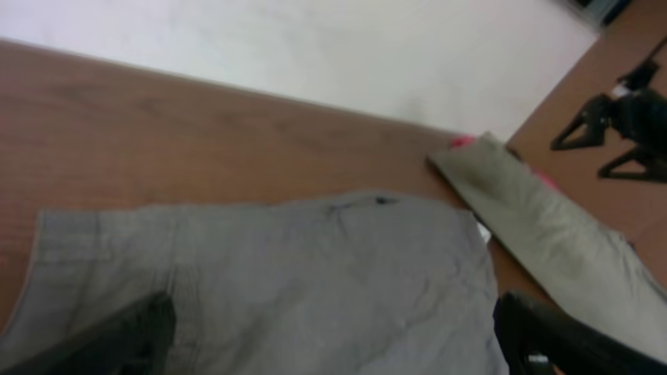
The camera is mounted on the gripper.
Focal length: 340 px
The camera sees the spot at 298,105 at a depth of 641 mm.
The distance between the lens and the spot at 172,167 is 395 mm.
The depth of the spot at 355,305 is 367 mm.
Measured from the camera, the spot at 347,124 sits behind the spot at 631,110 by 272 mm.
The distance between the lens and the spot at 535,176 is 730 mm.
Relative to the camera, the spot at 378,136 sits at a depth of 698 mm.
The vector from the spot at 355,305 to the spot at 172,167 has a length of 263 mm.
